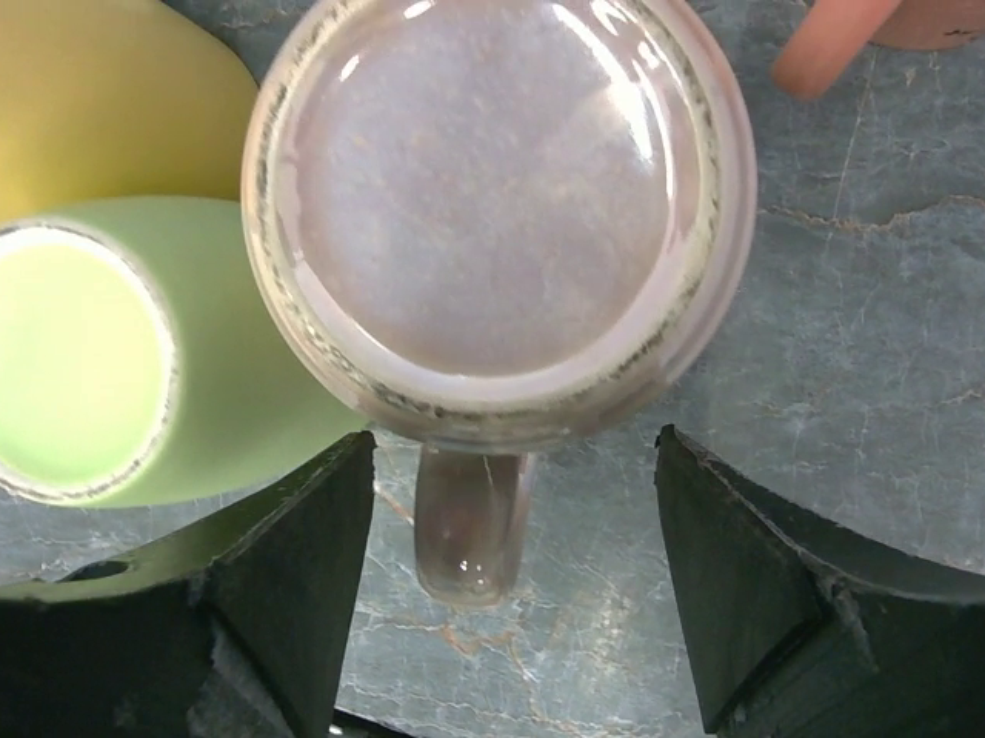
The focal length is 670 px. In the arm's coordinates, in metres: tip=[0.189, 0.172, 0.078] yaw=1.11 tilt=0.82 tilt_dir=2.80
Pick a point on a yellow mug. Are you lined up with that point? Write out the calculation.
Yellow mug: pixel (56, 103)
Going straight down, the gripper lands at: (514, 445)
Offset right in the picture ≈ -0.100 m
Offset up in the picture ≈ 0.076 m
Picture right, in the arm's axes = (cos(yaw), sin(yaw)) = (cos(1.11), sin(1.11)) = (0.445, 0.896)
Picture up, in the arm's axes = (-sin(yaw), cos(yaw)) = (-0.896, 0.445)
Move = offset right × picture right + offset up × picture up = -0.100 × (0.445, 0.896) + 0.076 × (-0.896, 0.445) = (-0.113, -0.056) m
Target = tip + move = (0.189, 0.172) + (-0.113, -0.056) = (0.076, 0.116) m
Distance to move = √((-0.113)² + (-0.056)²) = 0.126 m
Lined up (within 0.02 m)? 0.126 ≥ 0.02, so no
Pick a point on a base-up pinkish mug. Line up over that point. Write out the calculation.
Base-up pinkish mug: pixel (499, 157)
Going straight down, the gripper lands at: (514, 445)
Offset right in the picture ≈ 0.004 m
Offset up in the picture ≈ 0.053 m
Picture right, in the arm's axes = (cos(yaw), sin(yaw)) = (cos(1.11), sin(1.11)) = (0.445, 0.896)
Picture up, in the arm's axes = (-sin(yaw), cos(yaw)) = (-0.896, 0.445)
Move = offset right × picture right + offset up × picture up = 0.004 × (0.445, 0.896) + 0.053 × (-0.896, 0.445) = (-0.046, 0.027) m
Target = tip + move = (0.189, 0.172) + (-0.046, 0.027) = (0.143, 0.199) m
Distance to move = √((-0.046)² + 0.027²) = 0.053 m
Lined up before moving (within 0.02 m)? 0.053 ≥ 0.02, so no
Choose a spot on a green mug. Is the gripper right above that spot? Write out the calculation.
Green mug: pixel (128, 392)
Going straight down, the gripper lands at: (514, 445)
Offset right in the picture ≈ -0.071 m
Offset up in the picture ≈ 0.015 m
Picture right, in the arm's axes = (cos(yaw), sin(yaw)) = (cos(1.11), sin(1.11)) = (0.445, 0.896)
Picture up, in the arm's axes = (-sin(yaw), cos(yaw)) = (-0.896, 0.445)
Move = offset right × picture right + offset up × picture up = -0.071 × (0.445, 0.896) + 0.015 × (-0.896, 0.445) = (-0.045, -0.057) m
Target = tip + move = (0.189, 0.172) + (-0.045, -0.057) = (0.144, 0.115) m
Distance to move = √((-0.045)² + (-0.057)²) = 0.073 m
Lined up (within 0.02 m)? 0.073 ≥ 0.02, so no
